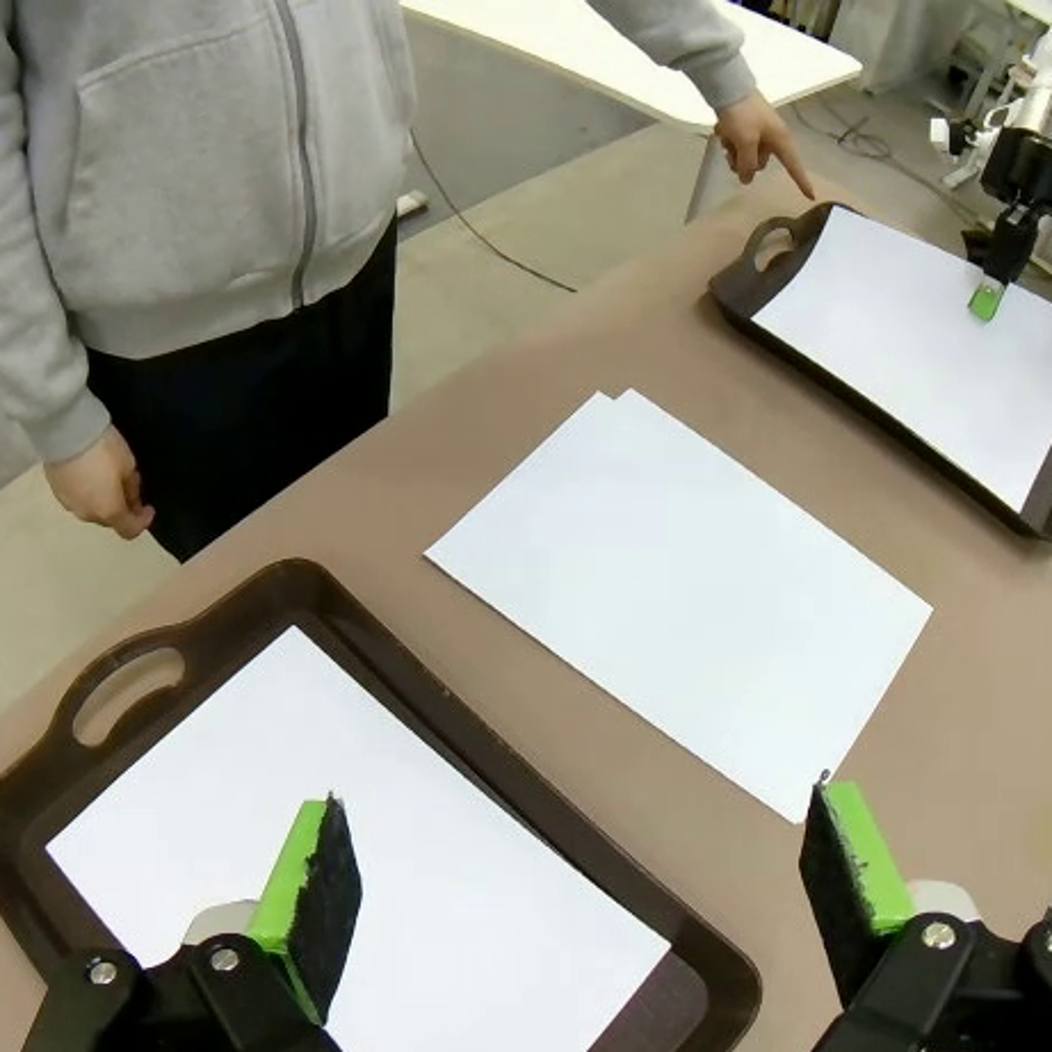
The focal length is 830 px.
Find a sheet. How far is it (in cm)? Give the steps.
Location: (733, 621)
Edges: (522, 466), (865, 719)
Size in the image = sqrt((865 - 522)^2 + (719 - 466)^2) = 426 px
True size ≈ 30.1 cm
Distance from the camera = focal length * true size / size in the image = 830 * 30.1 / 426 = 58.6 cm
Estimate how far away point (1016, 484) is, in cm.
66.3
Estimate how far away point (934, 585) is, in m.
0.595
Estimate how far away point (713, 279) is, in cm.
70.5
